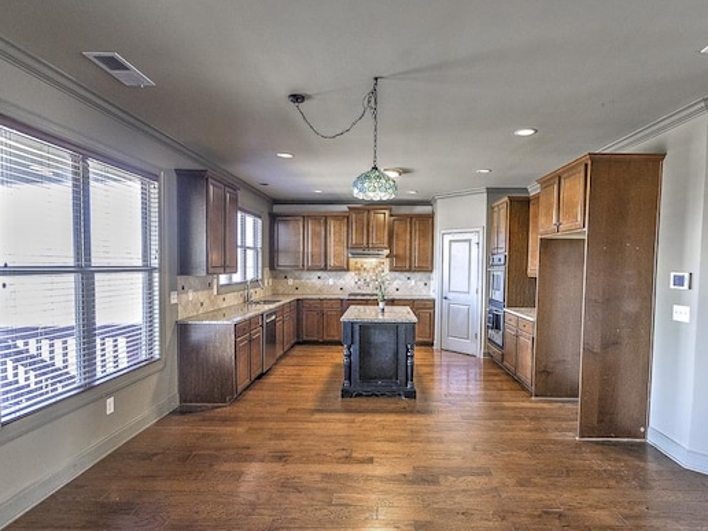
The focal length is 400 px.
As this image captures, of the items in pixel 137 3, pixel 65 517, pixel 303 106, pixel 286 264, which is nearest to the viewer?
pixel 137 3

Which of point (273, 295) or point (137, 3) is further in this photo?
point (273, 295)

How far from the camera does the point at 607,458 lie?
3009 millimetres

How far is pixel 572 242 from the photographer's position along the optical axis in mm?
4241

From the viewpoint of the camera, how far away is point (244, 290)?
632 centimetres

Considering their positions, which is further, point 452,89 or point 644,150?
point 644,150

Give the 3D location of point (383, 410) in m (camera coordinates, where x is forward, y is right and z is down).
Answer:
(4.05, 0.31, 1.50)

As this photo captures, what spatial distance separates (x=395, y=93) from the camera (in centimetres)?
282

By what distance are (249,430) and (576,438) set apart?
290 cm

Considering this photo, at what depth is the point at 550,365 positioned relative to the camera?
4.34 metres

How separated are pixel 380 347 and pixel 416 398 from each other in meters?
0.69

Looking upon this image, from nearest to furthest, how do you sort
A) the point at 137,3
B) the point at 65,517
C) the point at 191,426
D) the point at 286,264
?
the point at 137,3 < the point at 65,517 < the point at 191,426 < the point at 286,264

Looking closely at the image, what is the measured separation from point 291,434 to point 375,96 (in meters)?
2.86

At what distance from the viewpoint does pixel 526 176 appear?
5452mm

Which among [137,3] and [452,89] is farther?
[452,89]

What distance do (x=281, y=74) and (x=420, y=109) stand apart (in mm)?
1098

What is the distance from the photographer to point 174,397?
4.18m

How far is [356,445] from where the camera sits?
3.28 m

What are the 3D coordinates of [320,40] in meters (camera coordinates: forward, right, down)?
(2.19, -0.18, -1.21)

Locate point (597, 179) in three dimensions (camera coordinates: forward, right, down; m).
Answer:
(3.25, 2.04, -0.72)

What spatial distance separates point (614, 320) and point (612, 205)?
3.22 ft

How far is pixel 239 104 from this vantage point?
3.11 meters

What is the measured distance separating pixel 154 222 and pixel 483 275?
15.2 feet
